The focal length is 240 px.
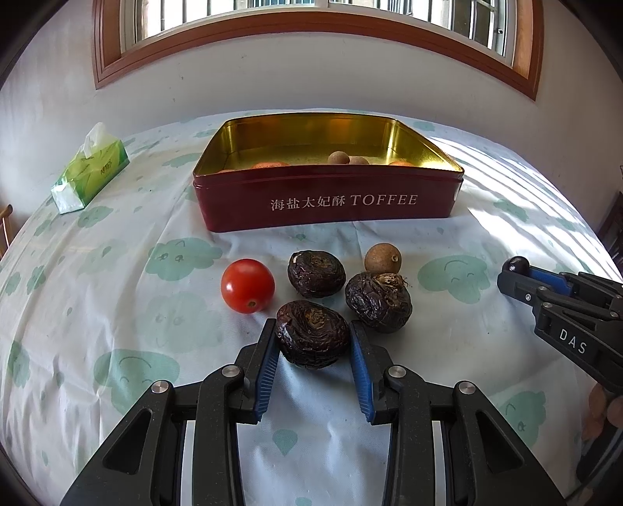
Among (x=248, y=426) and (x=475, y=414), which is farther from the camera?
(x=248, y=426)

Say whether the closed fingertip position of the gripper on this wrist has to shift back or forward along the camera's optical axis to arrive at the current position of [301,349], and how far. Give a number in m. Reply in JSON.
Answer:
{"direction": "back", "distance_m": 0.032}

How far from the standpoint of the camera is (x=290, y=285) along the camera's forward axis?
0.151 m

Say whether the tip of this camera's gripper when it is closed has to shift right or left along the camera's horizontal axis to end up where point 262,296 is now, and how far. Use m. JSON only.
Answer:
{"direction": "left", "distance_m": 0.027}

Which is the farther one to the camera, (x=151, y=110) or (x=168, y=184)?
(x=151, y=110)

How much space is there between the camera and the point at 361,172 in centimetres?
16.4

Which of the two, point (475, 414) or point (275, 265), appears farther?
point (275, 265)

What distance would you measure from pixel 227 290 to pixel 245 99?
65.0 centimetres

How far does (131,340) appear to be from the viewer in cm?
11.5

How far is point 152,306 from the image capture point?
0.133 meters

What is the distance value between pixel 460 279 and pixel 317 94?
24.38 inches

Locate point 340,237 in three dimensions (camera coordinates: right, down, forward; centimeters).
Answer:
(2.1, -2.0, 18.1)

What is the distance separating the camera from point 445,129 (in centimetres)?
45.9

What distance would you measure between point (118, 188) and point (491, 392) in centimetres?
45.7

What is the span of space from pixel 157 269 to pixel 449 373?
0.208 metres

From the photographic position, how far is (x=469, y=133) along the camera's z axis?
0.472m

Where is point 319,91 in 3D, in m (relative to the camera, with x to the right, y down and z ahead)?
(0.017, -0.471, 0.535)

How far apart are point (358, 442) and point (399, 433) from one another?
5.6cm

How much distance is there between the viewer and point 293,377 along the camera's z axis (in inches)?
4.37

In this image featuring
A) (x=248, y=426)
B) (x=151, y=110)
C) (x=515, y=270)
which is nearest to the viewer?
(x=248, y=426)

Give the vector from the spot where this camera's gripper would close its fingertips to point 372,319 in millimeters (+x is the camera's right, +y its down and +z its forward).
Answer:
(29, -8, -19)

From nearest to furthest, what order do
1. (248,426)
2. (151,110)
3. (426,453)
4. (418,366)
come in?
(426,453), (248,426), (418,366), (151,110)

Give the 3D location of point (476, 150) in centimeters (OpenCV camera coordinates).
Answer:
(36.4, -25.2, 39.9)

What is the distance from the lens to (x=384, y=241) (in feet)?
0.592

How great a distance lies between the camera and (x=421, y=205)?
0.633ft

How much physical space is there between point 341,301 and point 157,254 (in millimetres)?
147

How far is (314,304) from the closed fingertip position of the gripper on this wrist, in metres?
0.021
